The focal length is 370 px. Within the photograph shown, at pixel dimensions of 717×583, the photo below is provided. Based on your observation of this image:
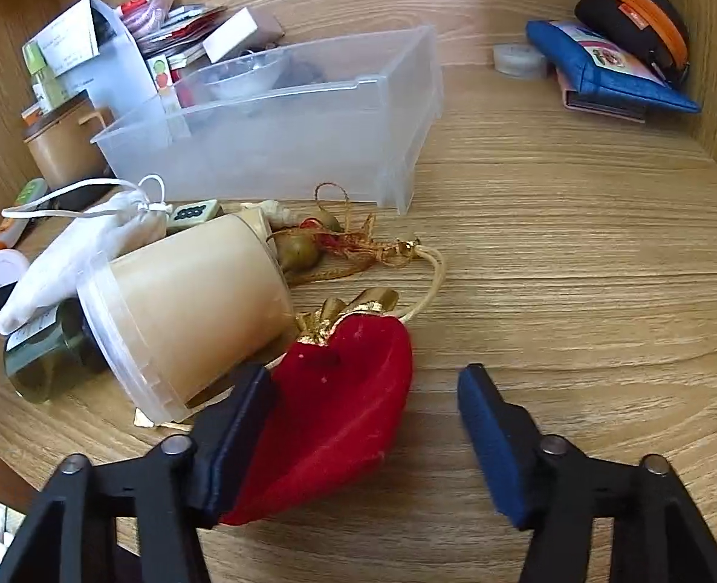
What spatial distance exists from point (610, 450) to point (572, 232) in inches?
4.46

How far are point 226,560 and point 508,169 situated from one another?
0.813 ft

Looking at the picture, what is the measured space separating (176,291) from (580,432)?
14.1 centimetres

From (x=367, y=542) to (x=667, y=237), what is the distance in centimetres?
20.4

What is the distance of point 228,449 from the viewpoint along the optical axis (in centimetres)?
7.5

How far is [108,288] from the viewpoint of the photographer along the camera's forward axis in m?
0.096

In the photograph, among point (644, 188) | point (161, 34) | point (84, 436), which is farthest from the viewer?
point (161, 34)

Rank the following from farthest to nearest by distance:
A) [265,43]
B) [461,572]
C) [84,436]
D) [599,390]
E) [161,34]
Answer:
1. [265,43]
2. [161,34]
3. [84,436]
4. [599,390]
5. [461,572]

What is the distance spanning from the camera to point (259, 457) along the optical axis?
97mm

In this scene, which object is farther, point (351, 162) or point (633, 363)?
point (351, 162)

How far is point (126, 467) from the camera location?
2.63 inches

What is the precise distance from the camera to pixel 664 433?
0.092 m

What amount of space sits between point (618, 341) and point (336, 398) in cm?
11.2

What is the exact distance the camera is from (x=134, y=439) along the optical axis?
0.428 feet

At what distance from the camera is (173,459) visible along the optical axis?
6.7cm

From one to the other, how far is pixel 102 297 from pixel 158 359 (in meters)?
0.026

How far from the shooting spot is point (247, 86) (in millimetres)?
334

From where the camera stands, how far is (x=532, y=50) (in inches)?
12.71

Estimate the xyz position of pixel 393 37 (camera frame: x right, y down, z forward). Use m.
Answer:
(0.028, -0.209, 0.255)

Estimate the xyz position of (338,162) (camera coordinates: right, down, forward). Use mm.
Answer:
(-11, -69, 193)

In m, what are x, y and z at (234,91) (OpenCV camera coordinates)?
(-0.134, -0.214, 0.345)

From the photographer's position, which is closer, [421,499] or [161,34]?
[421,499]

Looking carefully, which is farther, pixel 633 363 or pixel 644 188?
pixel 644 188
